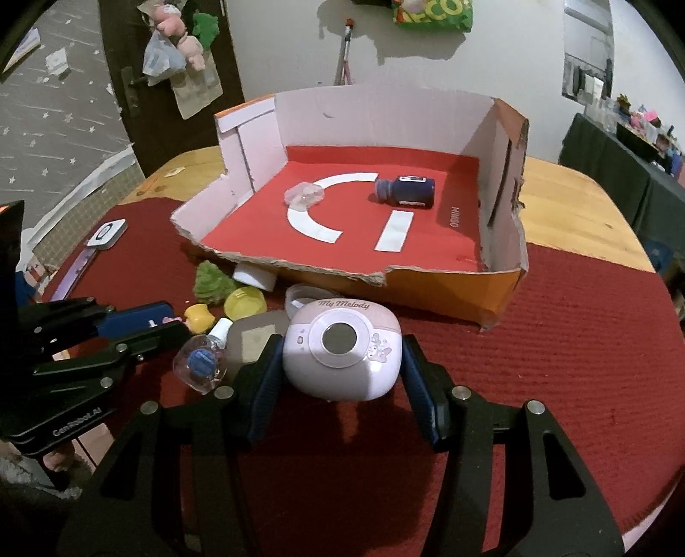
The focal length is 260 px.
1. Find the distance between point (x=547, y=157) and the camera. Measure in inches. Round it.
It's roughly 36 in from the lens.
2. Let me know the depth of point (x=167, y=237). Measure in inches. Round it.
Maybe 11 in.
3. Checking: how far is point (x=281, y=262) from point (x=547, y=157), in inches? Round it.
Estimated: 56 in.
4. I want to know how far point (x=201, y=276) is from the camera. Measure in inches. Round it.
Looks like 7 in.
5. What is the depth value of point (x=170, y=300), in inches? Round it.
Close to 8 in.
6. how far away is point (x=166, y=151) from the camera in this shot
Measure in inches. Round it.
Estimated at 38 in.
